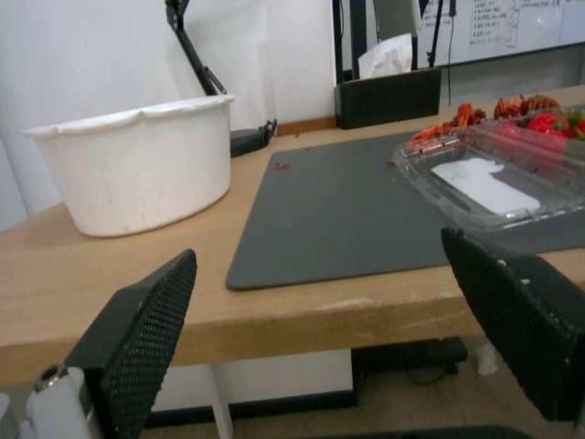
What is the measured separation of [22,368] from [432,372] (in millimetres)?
1204

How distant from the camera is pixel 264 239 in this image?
0.27m

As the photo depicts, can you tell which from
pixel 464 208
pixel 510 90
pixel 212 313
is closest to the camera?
pixel 212 313

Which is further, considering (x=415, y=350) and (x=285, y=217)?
(x=415, y=350)

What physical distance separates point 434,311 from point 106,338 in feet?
0.56

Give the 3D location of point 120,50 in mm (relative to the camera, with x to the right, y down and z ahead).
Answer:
(-435, -324, 738)

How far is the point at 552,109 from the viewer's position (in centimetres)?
37.2

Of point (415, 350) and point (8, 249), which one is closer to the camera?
point (8, 249)

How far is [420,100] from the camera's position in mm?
665

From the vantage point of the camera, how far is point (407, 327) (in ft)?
0.60

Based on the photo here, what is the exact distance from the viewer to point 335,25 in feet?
2.34

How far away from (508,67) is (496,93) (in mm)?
184

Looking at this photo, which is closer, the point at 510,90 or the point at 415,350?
the point at 415,350

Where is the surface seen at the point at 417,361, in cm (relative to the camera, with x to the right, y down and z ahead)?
(48.2, 40.2, 113.9)

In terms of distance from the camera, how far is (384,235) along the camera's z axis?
0.784 ft

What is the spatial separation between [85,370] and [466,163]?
0.36 metres

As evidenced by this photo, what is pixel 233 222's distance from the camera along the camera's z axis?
1.041ft

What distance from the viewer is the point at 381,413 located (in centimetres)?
100.2

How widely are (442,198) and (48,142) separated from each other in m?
0.38

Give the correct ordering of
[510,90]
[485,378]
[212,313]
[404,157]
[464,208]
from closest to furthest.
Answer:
1. [212,313]
2. [464,208]
3. [404,157]
4. [485,378]
5. [510,90]

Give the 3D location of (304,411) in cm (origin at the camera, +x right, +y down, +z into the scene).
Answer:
(4.1, 50.4, 104.8)

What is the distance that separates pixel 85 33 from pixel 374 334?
88.5 cm

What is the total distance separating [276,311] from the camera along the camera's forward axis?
0.19 metres
